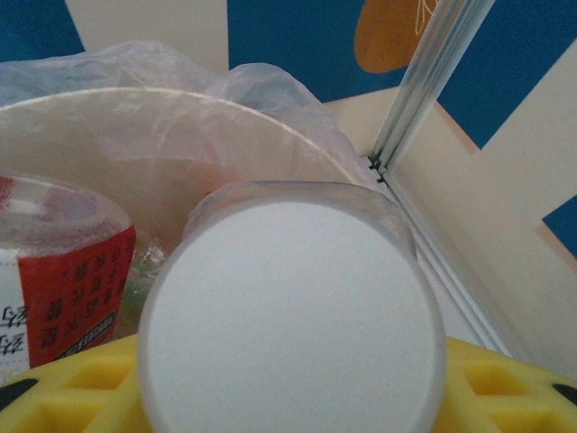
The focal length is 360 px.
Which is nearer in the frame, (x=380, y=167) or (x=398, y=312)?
(x=398, y=312)

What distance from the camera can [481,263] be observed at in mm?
502

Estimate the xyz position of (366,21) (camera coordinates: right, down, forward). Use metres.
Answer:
(0.087, -0.213, 0.383)

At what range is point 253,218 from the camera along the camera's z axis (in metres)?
0.056

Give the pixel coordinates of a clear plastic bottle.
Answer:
[293,316]

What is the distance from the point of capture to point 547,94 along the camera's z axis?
35.9 centimetres

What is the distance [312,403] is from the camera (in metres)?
0.049

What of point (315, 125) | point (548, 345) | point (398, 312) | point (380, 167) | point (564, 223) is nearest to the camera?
point (398, 312)

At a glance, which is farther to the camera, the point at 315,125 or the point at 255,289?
the point at 315,125

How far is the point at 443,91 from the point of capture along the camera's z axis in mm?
478

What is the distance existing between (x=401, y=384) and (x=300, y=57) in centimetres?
39.3

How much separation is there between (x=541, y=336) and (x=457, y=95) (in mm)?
326

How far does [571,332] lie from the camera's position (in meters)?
0.408

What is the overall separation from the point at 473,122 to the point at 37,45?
467 millimetres

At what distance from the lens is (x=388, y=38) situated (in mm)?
418

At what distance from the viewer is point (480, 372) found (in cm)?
6.9

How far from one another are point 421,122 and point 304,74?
0.712 ft

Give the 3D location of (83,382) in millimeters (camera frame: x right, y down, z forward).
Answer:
(-38, 31, 66)
